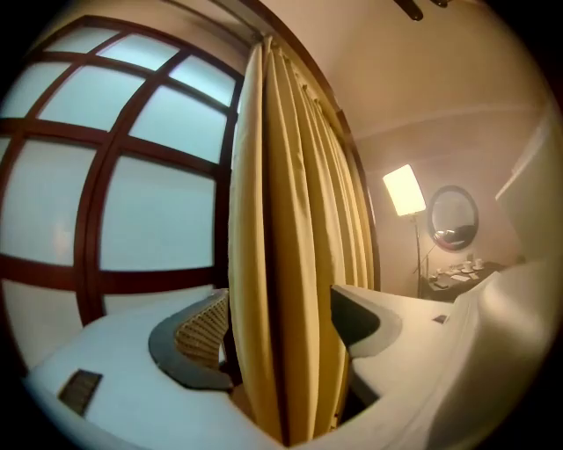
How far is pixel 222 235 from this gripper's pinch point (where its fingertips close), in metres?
0.244

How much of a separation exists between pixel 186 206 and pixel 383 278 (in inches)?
68.01

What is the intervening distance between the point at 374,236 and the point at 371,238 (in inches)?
1.17

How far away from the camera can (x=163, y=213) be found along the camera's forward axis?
0.685 ft

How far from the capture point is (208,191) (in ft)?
0.953

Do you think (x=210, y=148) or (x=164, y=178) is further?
(x=210, y=148)

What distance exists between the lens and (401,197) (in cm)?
93.5

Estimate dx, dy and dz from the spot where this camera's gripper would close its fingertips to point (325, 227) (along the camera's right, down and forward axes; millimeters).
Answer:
(108, -46, 216)

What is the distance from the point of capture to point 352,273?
52.1 centimetres

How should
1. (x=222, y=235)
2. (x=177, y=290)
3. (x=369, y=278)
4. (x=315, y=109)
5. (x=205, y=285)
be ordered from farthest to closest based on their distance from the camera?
(x=369, y=278), (x=315, y=109), (x=222, y=235), (x=205, y=285), (x=177, y=290)

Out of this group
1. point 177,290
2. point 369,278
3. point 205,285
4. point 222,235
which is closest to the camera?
point 177,290

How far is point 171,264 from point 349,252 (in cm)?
61.5

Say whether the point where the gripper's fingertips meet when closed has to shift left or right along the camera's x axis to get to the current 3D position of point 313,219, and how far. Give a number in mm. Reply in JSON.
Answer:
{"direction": "right", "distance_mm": 76}

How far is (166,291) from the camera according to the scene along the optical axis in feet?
0.615

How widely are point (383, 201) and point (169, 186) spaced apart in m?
1.839

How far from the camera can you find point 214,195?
301mm

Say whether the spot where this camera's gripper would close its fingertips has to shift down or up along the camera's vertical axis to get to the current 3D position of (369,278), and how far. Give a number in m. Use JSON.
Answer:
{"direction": "down", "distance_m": 0.418}

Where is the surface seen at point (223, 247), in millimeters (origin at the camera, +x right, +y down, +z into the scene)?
(-134, 56, 301)

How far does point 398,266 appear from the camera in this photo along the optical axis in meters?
1.131

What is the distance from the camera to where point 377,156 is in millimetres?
1458

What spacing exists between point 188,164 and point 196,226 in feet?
0.478

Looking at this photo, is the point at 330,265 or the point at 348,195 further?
the point at 348,195

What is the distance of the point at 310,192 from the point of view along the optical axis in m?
0.341

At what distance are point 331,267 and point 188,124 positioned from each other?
0.521 m

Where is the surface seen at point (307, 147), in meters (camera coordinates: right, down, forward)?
(0.083, -0.235, 0.366)

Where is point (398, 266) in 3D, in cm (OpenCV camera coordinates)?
(129.8, 46.6, 112.7)
